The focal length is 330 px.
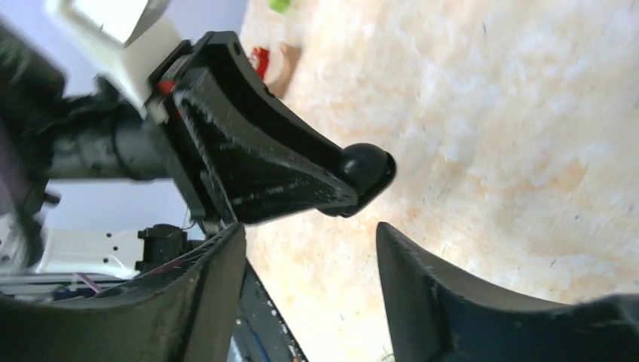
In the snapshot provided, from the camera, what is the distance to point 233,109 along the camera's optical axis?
0.168 m

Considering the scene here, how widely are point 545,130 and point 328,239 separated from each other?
0.750 feet

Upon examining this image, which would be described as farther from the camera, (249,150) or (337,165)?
(337,165)

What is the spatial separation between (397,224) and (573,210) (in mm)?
129

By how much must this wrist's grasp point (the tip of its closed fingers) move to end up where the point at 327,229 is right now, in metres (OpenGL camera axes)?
(0.013, -0.031, -0.217)

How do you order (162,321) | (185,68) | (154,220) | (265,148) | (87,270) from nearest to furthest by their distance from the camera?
(162,321), (185,68), (265,148), (87,270), (154,220)

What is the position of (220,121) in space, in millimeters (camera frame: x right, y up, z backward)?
(-48, 29, -156)

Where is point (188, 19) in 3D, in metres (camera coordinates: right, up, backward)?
(-0.278, 0.347, -0.687)

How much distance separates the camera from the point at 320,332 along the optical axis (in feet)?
1.159

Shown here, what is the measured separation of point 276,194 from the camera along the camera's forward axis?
200mm

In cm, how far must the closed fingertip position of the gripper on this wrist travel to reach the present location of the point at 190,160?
7.8

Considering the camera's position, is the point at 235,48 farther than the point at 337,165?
No

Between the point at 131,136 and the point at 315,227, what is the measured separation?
240mm

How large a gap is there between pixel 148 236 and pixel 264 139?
40.6 centimetres

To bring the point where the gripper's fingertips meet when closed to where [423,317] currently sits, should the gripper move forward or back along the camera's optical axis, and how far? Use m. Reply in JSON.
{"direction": "back", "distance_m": 0.064}

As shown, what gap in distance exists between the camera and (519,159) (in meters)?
0.210

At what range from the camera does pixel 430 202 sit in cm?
26.1

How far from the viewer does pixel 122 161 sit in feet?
0.612

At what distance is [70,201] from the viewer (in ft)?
2.327

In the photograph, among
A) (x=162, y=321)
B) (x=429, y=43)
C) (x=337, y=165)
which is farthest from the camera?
(x=429, y=43)

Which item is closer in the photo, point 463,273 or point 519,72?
point 463,273

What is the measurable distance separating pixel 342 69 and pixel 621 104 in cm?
26.5

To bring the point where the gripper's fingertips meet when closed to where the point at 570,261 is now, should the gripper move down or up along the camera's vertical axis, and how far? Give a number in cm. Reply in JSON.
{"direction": "down", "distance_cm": 2.3}

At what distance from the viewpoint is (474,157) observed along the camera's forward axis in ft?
0.773

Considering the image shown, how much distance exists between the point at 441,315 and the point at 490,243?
170 millimetres

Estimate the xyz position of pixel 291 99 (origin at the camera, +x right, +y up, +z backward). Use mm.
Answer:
(-40, 120, -470)

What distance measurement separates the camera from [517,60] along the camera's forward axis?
0.219 meters
